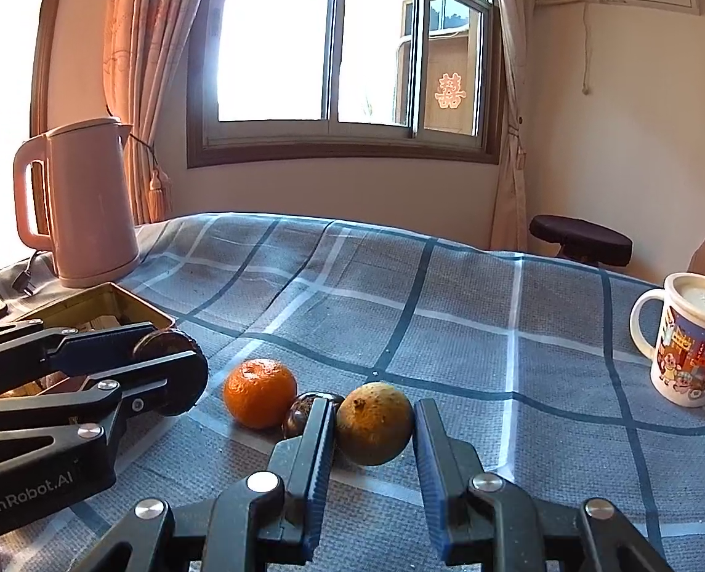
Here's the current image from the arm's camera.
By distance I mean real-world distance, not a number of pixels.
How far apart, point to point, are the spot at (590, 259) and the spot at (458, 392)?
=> 71.2 inches.
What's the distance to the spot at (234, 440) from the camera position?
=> 8.3 inches.
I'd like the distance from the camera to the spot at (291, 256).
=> 17.5 inches.
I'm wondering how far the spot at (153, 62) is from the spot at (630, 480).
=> 50.5 inches.
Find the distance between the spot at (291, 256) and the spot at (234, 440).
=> 10.5 inches.
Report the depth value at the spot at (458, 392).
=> 10.3 inches.
